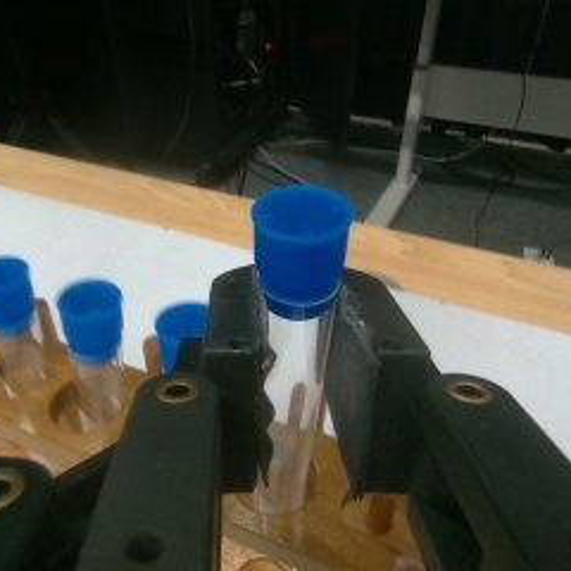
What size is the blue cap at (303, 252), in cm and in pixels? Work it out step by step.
Physical size ~ 1.9 cm
Edge pixels: (303, 186), (303, 317)
Apparent size = 317 - 186 = 131 px
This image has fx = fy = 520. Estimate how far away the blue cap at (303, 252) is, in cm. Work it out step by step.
Distance = focal length * physical size / apparent size = 520 * 1.9 / 131 = 7.5 cm
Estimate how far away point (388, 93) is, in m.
2.01
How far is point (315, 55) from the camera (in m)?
1.76
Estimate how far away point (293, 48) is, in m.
1.95
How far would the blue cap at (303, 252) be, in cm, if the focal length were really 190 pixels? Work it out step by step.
Distance = focal length * physical size / apparent size = 190 * 1.9 / 131 = 2.8 cm
